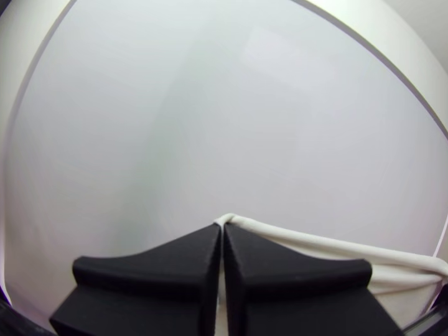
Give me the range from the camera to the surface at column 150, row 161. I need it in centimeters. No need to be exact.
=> It's roughly 51 cm from the lens.
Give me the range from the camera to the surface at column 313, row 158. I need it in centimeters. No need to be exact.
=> It's roughly 54 cm from the lens.
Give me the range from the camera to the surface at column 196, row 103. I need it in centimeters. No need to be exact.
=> It's roughly 51 cm from the lens.
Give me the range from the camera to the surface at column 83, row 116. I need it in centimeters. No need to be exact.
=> It's roughly 48 cm from the lens.
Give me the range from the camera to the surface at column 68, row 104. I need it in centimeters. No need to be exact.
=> It's roughly 47 cm from the lens.
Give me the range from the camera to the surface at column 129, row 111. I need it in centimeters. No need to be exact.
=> It's roughly 50 cm from the lens.
